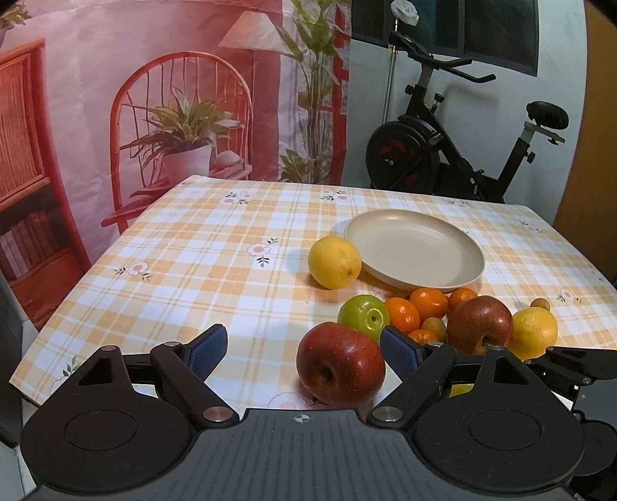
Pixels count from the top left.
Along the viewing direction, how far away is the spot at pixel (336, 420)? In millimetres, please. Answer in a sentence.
Along the camera's viewing axis, the spot at pixel (336, 420) is 58 millimetres out.
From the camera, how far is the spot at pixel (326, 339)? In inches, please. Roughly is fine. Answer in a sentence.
The camera is separated from the spot at pixel (326, 339) by 8 inches.
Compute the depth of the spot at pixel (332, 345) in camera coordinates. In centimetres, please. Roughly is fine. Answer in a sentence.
The camera is separated from the spot at pixel (332, 345) by 19 centimetres.
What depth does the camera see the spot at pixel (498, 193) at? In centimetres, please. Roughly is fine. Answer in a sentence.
In camera coordinates, the spot at pixel (498, 193) has a depth of 106 centimetres.
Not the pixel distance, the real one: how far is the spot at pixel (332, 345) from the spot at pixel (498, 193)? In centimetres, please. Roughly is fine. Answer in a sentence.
In the real scene, the spot at pixel (332, 345) and the spot at pixel (498, 193) are separated by 128 centimetres, point to point.
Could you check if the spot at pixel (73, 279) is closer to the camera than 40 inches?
Yes
